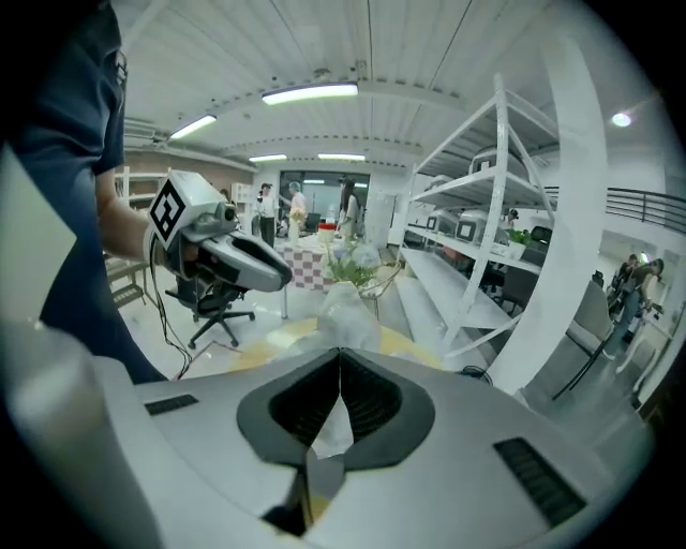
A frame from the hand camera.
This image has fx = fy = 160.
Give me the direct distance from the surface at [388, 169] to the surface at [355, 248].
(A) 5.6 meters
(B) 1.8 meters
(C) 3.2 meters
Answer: (A) 5.6 meters
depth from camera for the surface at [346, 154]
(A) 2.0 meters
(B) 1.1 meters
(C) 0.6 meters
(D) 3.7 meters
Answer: (D) 3.7 meters
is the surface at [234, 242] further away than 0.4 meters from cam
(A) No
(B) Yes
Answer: (A) No
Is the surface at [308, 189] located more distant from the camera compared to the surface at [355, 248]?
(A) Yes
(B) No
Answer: (A) Yes
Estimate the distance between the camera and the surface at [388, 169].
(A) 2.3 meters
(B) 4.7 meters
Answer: (B) 4.7 meters
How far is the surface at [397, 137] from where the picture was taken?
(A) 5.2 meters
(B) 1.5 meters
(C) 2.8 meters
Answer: (C) 2.8 meters
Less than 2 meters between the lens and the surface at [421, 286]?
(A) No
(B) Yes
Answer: (A) No
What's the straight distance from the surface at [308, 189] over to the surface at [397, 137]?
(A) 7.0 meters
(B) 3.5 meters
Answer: (B) 3.5 meters
